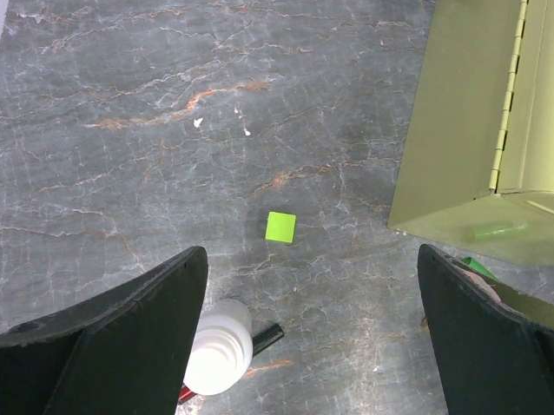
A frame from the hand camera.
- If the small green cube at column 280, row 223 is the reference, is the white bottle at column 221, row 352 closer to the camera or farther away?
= closer
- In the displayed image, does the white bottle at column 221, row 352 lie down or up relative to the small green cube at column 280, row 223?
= down
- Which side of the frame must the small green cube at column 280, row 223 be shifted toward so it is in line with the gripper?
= right
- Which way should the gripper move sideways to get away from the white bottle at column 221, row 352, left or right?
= right
